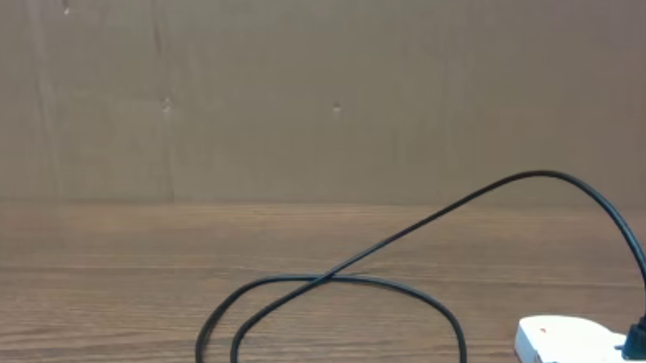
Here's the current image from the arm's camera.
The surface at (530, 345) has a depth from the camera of 36.0 cm.
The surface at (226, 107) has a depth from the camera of 59.8 cm.
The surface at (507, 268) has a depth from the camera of 50.1 cm.
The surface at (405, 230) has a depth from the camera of 55.0 cm.
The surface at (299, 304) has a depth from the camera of 43.8 cm.
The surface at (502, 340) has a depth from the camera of 40.0 cm.
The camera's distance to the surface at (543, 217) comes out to 60.5 cm.
